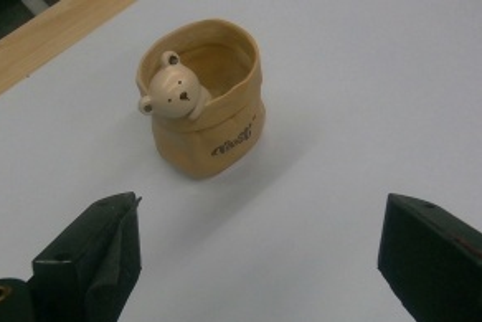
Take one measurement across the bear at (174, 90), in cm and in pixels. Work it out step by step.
Physical span ≈ 3.2 cm
Opposite edges: (152, 79), (204, 105)
Apparent span = √((204 - 152)² + (105 - 79)²) = 58 px
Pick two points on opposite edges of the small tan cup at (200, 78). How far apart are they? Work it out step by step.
Physical span ≈ 9.8 cm
Opposite edges: (185, 27), (228, 166)
Apparent span = √((228 - 185)² + (166 - 27)²) = 145 px
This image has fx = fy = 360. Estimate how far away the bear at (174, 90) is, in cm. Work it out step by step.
Distance = focal length × physical span / apparent span = 360 × 3.2 / 58 = 19.9 cm
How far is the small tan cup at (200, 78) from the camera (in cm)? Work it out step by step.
Distance = focal length × physical span / apparent span = 360 × 9.8 / 145 = 24.3 cm
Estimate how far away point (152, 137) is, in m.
0.297
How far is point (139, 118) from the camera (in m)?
0.307
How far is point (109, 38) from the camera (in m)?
0.349
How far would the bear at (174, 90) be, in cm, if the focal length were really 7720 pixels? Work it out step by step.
Distance = focal length × physical span / apparent span = 7720 × 3.2 / 58 = 425.9 cm
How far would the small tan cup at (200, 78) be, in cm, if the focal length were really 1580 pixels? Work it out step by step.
Distance = focal length × physical span / apparent span = 1580 × 9.8 / 145 = 106.8 cm
